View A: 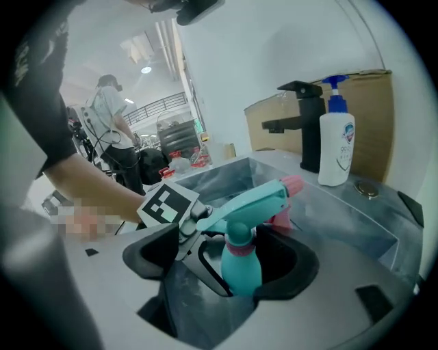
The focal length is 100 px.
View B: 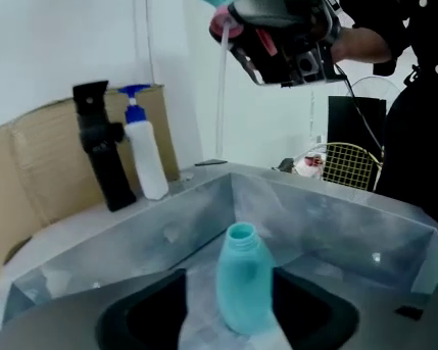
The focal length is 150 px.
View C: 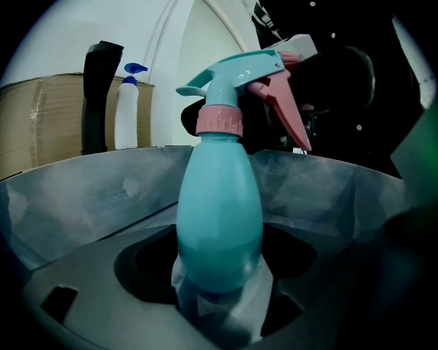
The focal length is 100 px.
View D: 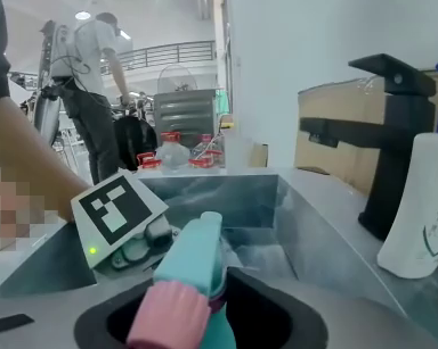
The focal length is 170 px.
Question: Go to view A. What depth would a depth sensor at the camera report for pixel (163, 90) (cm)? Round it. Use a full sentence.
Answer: The camera is separated from pixel (163, 90) by 396 cm.

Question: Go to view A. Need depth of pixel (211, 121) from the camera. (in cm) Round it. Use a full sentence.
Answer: The camera is separated from pixel (211, 121) by 148 cm.

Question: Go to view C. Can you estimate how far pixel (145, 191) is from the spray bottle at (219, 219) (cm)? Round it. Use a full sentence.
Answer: The vector from the spray bottle at (219, 219) to pixel (145, 191) has a length of 17 cm.

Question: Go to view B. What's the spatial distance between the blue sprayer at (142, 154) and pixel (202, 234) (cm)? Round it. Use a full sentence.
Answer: Between the blue sprayer at (142, 154) and pixel (202, 234), the distance is 19 cm.

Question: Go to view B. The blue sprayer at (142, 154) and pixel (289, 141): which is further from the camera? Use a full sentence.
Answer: Of the blue sprayer at (142, 154) and pixel (289, 141), the more distant from the viewpoint is pixel (289, 141).

